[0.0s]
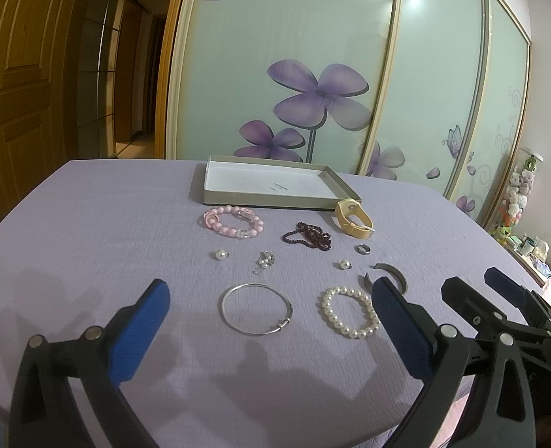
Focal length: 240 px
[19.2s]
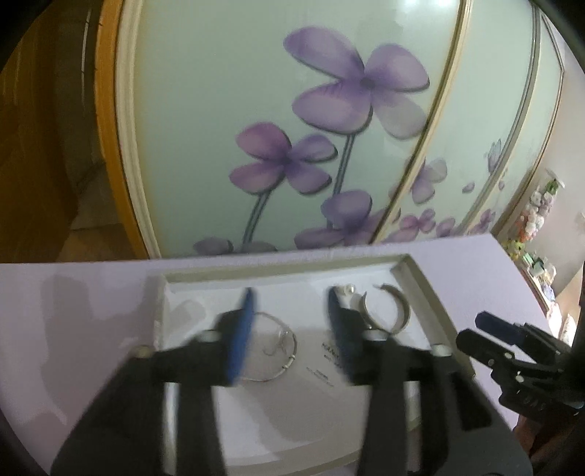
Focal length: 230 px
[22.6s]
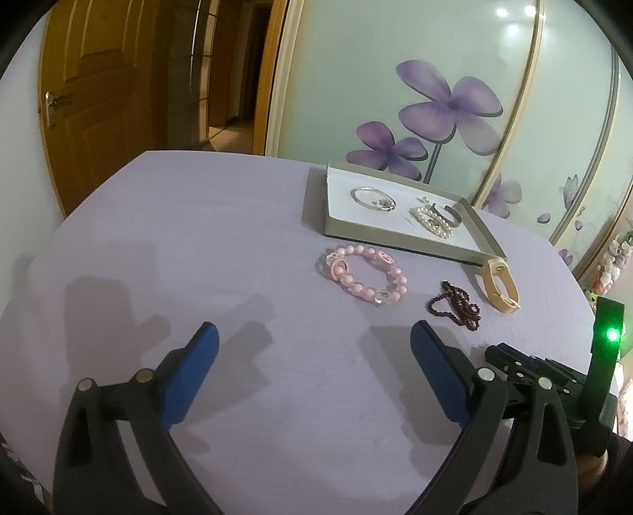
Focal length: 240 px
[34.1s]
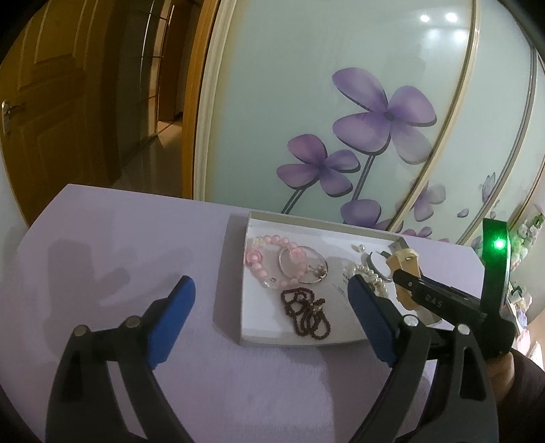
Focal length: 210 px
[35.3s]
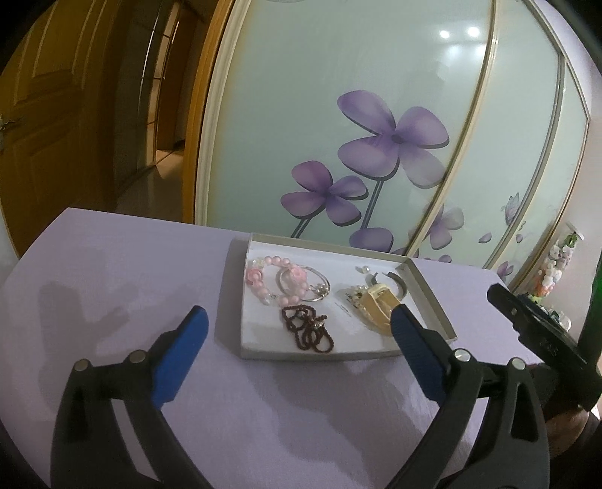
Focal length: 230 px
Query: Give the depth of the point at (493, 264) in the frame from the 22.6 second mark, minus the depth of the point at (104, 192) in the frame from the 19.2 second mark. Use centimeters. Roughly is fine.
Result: -111 centimetres
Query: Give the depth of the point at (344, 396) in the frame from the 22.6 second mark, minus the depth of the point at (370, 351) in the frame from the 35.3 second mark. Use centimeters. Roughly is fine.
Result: -6 centimetres
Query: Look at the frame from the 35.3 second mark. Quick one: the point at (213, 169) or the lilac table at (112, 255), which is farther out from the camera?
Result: The point at (213, 169)
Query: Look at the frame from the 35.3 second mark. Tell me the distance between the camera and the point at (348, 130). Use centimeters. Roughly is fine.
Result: 60 centimetres
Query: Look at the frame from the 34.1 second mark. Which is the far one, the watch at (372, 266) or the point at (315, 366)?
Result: The watch at (372, 266)
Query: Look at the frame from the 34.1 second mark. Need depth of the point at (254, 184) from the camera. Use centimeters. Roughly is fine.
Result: 71 centimetres
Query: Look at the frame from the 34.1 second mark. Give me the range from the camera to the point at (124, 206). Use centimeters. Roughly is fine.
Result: 29 centimetres
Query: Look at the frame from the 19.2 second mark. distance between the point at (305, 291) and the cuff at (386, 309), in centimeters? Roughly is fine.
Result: 10 centimetres
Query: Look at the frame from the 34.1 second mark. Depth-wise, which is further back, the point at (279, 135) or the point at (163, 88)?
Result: The point at (163, 88)
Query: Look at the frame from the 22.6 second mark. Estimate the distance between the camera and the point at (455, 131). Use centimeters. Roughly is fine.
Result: 65 centimetres
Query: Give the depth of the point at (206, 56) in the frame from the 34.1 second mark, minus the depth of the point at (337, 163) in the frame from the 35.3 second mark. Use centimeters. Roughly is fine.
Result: -25 centimetres
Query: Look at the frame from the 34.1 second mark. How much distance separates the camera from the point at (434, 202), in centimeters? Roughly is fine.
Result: 82 centimetres
